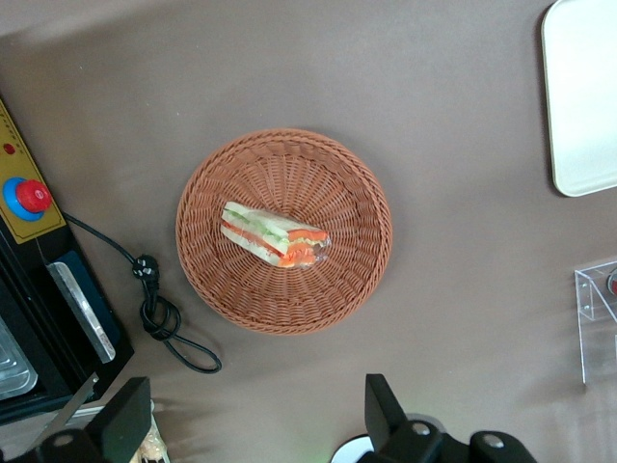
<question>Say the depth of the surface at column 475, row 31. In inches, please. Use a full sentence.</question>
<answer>The surface at column 475, row 31 sits 19.2 in from the camera.</answer>
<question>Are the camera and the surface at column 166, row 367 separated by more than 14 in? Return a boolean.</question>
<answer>True</answer>
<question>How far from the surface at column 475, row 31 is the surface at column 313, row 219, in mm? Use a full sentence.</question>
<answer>Going straight from the surface at column 313, row 219 to the surface at column 475, row 31 covers 328 mm.</answer>
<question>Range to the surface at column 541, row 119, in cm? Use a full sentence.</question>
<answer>Seen from the camera, the surface at column 541, row 119 lies at a depth of 52.1 cm.</answer>
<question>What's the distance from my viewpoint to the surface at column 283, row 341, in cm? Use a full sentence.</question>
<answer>In this image, the depth of the surface at column 283, row 341 is roughly 61.7 cm.</answer>
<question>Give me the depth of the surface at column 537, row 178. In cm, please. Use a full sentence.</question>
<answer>The surface at column 537, row 178 sits 54.5 cm from the camera.</answer>
